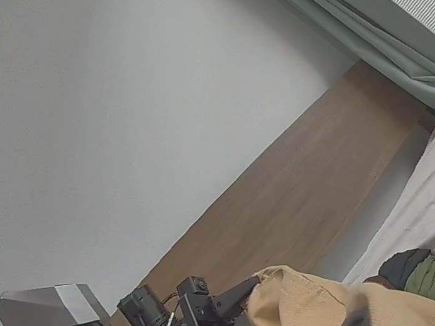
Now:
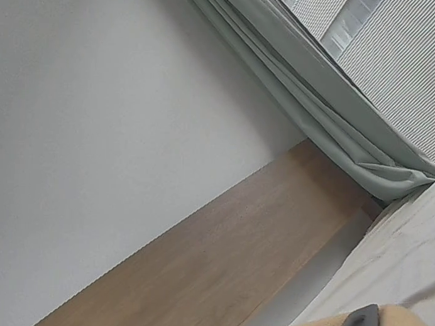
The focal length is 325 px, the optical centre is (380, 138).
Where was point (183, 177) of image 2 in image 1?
[252, 115]
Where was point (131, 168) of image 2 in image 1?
[200, 116]
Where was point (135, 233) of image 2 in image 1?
[219, 175]
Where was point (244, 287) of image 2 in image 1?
[329, 205]
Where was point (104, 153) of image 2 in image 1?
[171, 107]
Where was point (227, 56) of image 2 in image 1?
out of view
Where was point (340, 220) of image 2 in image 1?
[402, 134]
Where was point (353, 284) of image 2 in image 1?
[434, 184]
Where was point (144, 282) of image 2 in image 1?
[239, 216]
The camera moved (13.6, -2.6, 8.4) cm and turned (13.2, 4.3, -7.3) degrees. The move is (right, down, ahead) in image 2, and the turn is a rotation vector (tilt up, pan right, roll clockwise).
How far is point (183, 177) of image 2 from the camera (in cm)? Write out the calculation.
Match in image 1: (252, 115)
Lens distortion: too large to triangulate
Estimated depth ≈ 108.9 cm
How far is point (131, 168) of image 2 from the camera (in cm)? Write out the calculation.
Match in image 1: (200, 116)
Lens distortion: too large to triangulate
Estimated depth ≈ 98.5 cm
